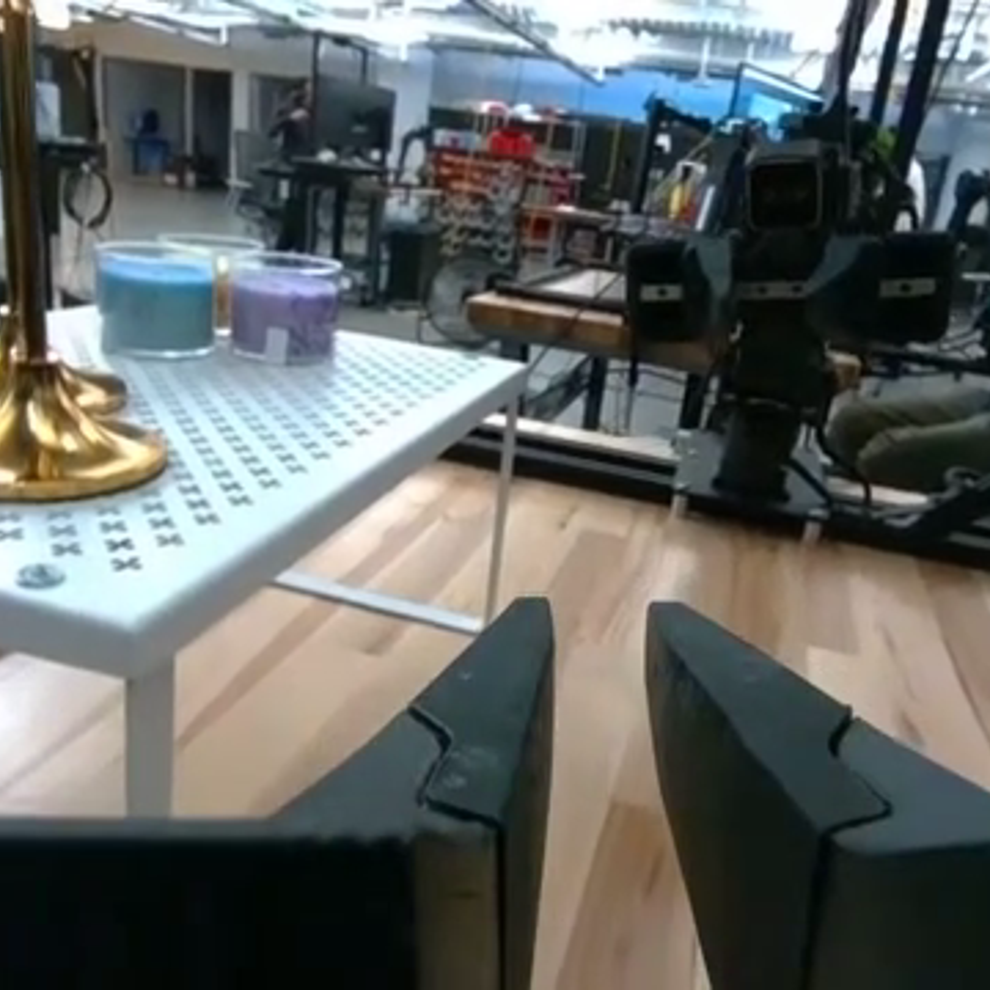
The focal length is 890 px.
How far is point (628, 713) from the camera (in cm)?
46.5
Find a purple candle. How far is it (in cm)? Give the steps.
Pixel: (284, 284)
Edge pixels: (232, 308), (339, 308)
Apparent size = 339 − 232 = 107 px
Real size ≈ 4.9 cm
Distance = focal length × real size / apparent size = 890 × 4.9 / 107 = 40.8 cm
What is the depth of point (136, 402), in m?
0.33
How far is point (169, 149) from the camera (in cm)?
438.5
